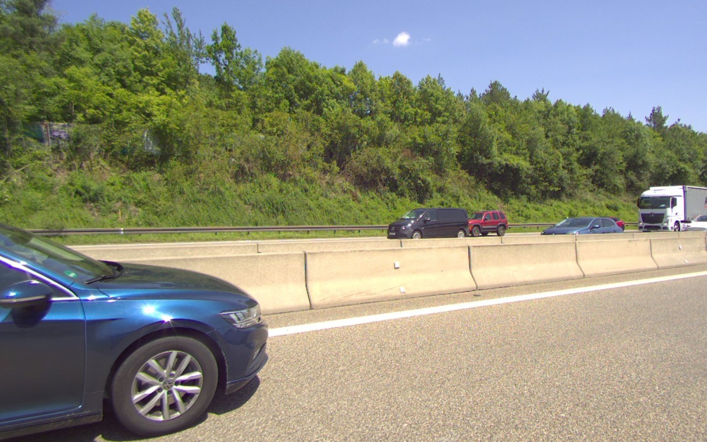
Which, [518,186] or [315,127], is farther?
[518,186]

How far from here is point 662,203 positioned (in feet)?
119

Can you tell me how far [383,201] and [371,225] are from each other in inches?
397

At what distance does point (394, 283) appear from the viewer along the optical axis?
23.7 feet

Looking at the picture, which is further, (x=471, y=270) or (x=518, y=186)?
(x=518, y=186)

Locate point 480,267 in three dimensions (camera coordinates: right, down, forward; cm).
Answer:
(254, 90, 847)

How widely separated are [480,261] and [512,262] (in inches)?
36.9

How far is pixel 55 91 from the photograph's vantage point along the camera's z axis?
3228 cm

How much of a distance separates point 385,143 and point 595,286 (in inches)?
1479

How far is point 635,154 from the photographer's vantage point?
2551 inches

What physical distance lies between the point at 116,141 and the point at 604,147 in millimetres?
62693

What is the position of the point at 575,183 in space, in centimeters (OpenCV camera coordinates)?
(3072, -508, 5846)

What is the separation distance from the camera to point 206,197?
102 ft

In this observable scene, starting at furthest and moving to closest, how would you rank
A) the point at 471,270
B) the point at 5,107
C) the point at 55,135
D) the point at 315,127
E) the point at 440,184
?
the point at 440,184 → the point at 315,127 → the point at 55,135 → the point at 5,107 → the point at 471,270

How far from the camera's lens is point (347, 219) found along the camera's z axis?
29.9 meters

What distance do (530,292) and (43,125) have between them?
3459cm

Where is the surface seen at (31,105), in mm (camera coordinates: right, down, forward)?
(-21886, -7514, 28470)

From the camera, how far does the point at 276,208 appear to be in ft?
110

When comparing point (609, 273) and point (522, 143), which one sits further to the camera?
point (522, 143)

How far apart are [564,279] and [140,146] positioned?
105 ft

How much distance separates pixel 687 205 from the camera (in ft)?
122

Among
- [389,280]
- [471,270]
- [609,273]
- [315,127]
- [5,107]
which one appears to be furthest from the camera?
[315,127]

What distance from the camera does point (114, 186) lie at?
2917 centimetres
